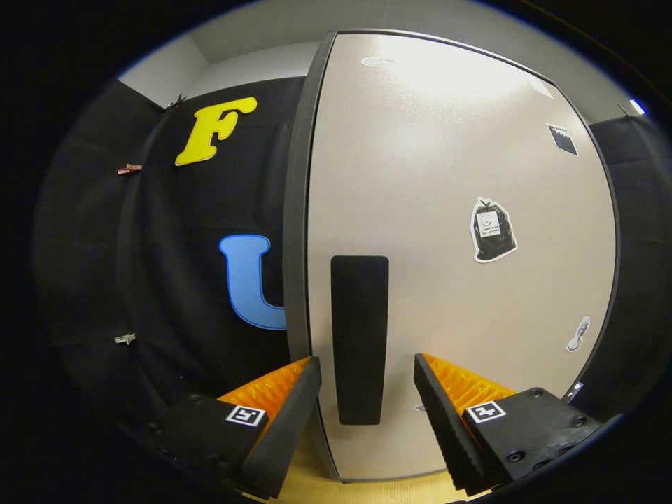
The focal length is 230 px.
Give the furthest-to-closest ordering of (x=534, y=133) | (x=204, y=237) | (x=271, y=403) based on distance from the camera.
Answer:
(x=204, y=237) > (x=534, y=133) > (x=271, y=403)

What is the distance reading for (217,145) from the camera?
0.605 m

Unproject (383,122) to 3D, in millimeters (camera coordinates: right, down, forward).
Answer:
(31, -110, 141)

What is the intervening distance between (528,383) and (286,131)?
0.804 meters

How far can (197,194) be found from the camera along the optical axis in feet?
2.058

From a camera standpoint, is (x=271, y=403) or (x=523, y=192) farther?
(x=523, y=192)

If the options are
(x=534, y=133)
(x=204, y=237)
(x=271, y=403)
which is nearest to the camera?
(x=271, y=403)

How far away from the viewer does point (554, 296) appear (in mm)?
127

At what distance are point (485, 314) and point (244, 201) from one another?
2.148 ft

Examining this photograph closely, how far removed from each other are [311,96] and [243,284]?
1.994 feet

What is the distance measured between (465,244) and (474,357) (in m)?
0.102

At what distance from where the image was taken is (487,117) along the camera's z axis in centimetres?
12.9

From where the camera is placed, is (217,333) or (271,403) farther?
(217,333)

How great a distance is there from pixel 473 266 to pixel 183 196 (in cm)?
81.2

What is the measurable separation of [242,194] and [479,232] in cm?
64.0

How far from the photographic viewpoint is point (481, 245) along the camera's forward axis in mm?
135

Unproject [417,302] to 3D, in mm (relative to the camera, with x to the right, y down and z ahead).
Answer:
(53, 38, 140)

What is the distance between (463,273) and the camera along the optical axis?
5.39 inches

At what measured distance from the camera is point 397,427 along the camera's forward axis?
143mm

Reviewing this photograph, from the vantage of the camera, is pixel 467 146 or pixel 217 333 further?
pixel 217 333

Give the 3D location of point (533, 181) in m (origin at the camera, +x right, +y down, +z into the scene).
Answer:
(0.155, -0.069, 0.125)

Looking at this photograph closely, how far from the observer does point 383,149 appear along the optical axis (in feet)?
0.463

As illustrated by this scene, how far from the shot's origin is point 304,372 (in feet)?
0.372
